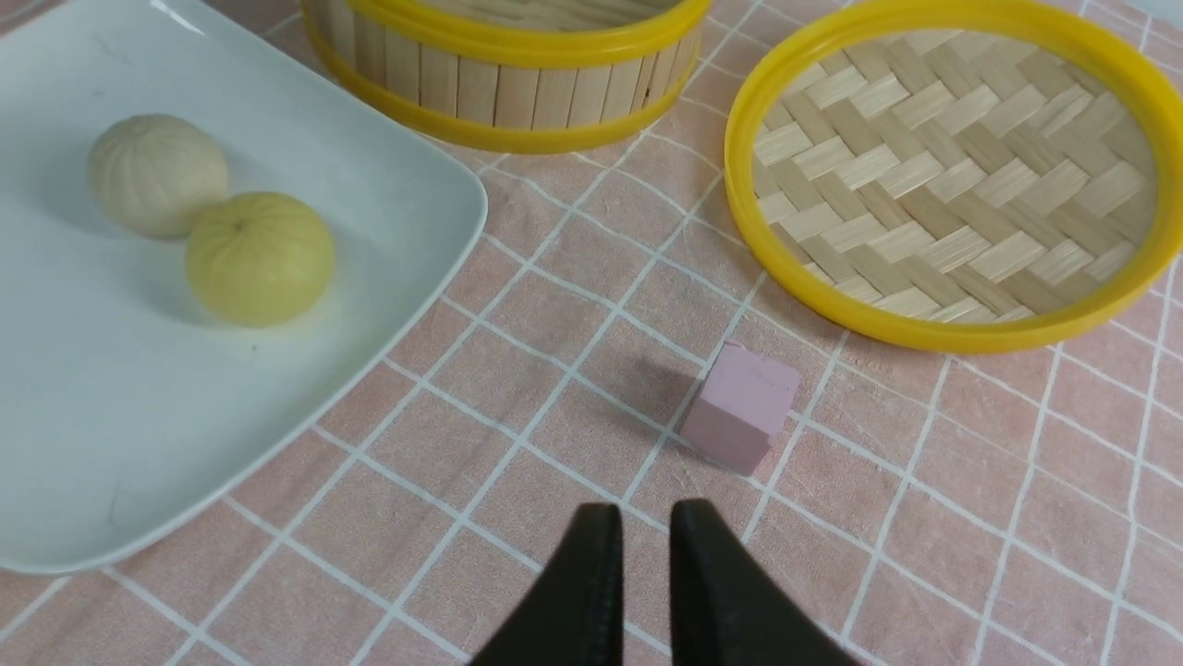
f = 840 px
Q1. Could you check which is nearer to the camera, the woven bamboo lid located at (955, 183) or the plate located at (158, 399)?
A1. The plate.

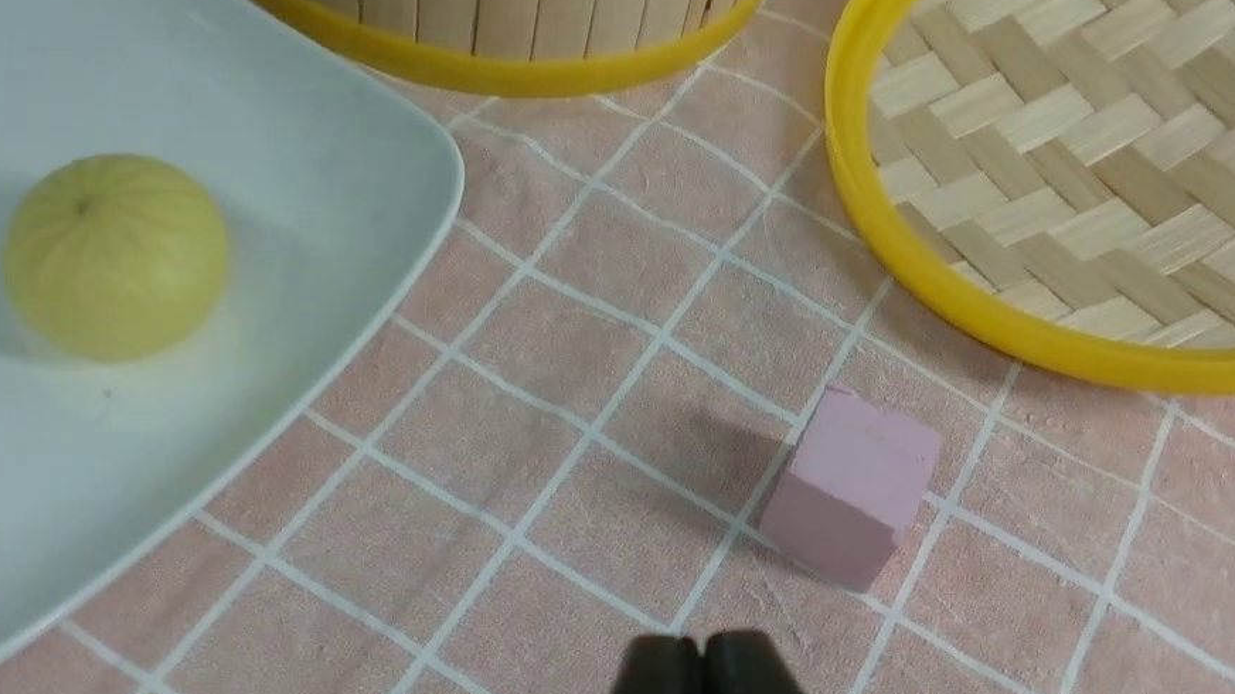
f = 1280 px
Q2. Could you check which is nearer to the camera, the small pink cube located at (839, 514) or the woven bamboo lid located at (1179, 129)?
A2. The small pink cube.

